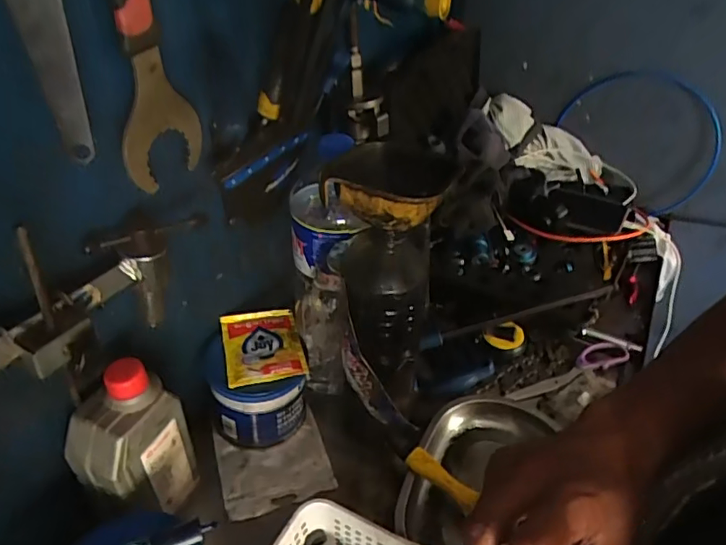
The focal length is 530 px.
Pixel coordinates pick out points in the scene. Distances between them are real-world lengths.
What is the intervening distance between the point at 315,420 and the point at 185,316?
0.640 feet

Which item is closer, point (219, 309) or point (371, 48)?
point (219, 309)

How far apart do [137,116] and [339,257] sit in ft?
0.653

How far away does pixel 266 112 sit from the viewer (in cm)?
47.6

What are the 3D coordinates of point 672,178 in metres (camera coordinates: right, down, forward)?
(0.513, -0.156, 0.875)

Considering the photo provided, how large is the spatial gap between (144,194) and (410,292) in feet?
0.745

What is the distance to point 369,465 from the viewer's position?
56.9 centimetres

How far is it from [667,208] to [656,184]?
52 mm

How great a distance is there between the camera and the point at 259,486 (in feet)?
1.733

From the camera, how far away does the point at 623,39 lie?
804 mm

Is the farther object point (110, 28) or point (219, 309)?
point (219, 309)

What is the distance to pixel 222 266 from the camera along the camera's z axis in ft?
1.795

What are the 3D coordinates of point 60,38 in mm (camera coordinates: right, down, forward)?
(-174, -134, 303)

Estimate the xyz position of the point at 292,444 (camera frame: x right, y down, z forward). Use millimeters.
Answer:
(-77, 187, 575)

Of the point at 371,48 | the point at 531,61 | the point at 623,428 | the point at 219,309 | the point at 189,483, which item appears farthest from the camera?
the point at 531,61

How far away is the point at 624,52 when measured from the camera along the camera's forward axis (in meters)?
0.822

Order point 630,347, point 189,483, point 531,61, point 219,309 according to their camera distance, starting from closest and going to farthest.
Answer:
point 189,483 < point 219,309 < point 630,347 < point 531,61

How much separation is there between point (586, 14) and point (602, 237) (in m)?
0.329

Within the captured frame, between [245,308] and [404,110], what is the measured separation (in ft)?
1.026

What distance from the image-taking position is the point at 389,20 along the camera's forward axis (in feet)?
2.317

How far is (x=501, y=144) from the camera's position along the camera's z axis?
864mm

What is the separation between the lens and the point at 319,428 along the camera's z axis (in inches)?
23.83

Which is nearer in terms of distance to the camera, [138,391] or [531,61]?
[138,391]
